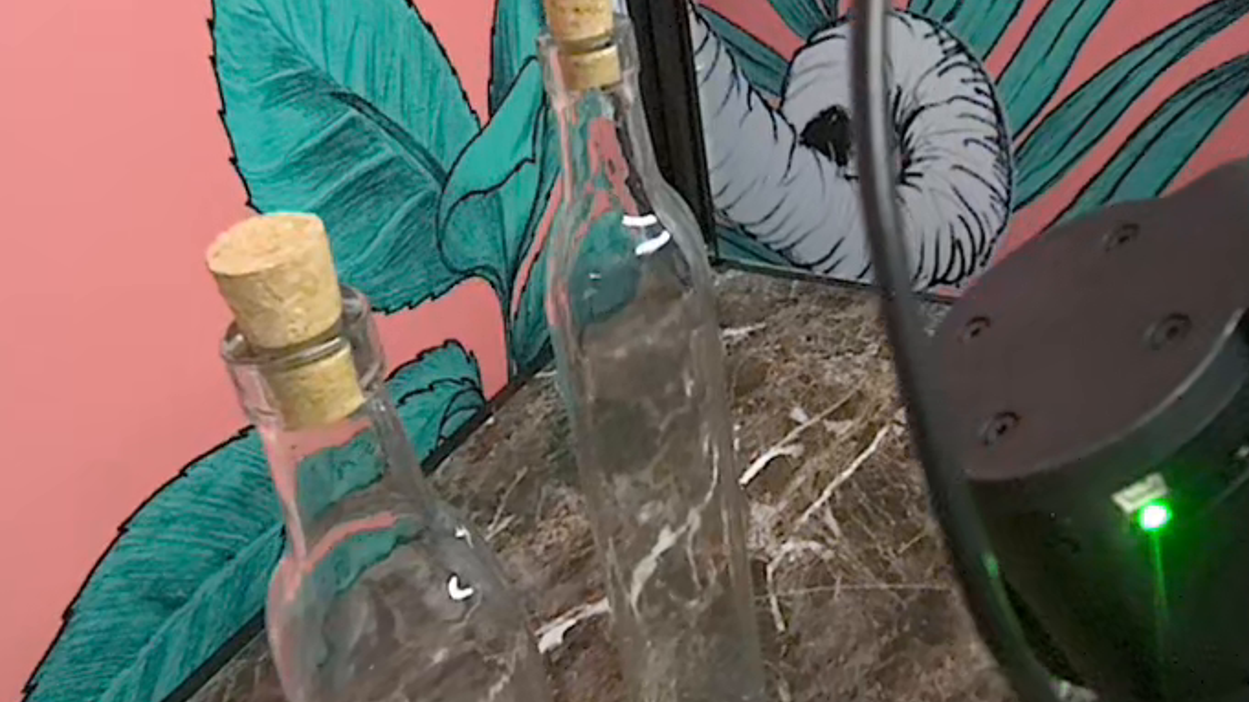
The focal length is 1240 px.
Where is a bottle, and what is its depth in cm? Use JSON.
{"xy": [628, 252], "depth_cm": 38.8}
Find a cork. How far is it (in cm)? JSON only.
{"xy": [272, 268], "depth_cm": 22.5}
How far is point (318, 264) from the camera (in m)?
0.23
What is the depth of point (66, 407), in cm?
52.0
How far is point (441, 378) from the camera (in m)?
0.72
